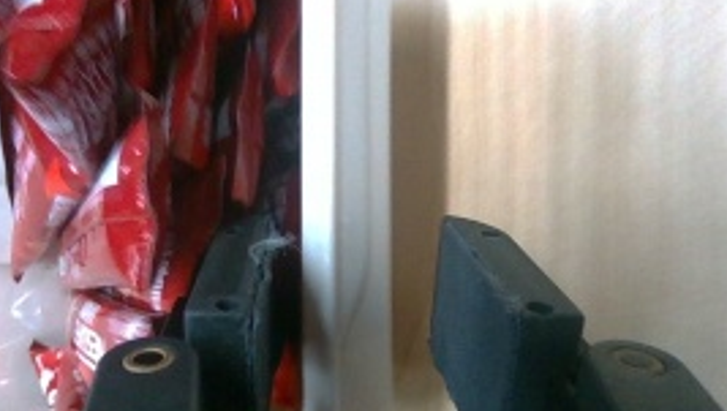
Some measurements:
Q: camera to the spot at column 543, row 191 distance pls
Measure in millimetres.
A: The camera is 136 millimetres from the spot at column 543, row 191.
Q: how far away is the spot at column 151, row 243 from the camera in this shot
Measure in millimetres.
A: It's 90 millimetres away.
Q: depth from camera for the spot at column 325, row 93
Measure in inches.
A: About 4 inches.
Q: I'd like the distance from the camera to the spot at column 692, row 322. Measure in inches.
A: It's roughly 5 inches from the lens.
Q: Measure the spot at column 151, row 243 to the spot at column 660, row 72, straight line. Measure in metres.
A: I'd say 0.10 metres.
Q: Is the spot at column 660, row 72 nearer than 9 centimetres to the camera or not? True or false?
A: false
